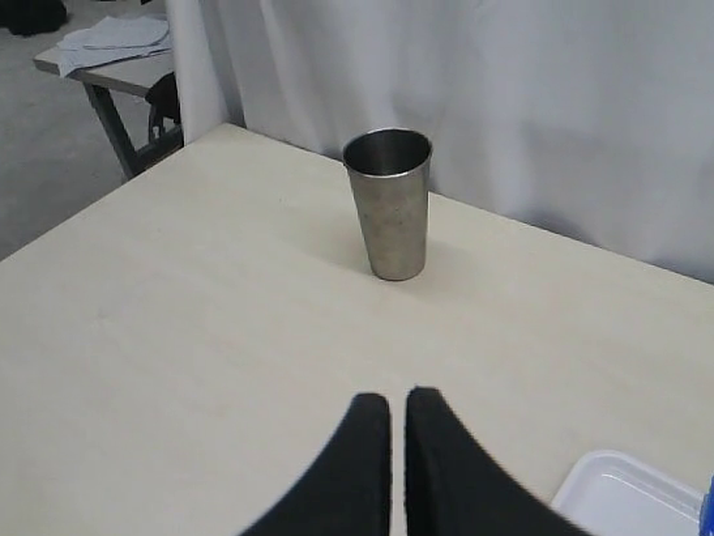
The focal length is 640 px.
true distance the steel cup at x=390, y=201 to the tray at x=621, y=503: 33.4 cm.
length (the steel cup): 16.2 cm.
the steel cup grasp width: 7.4 cm.
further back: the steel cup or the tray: The steel cup.
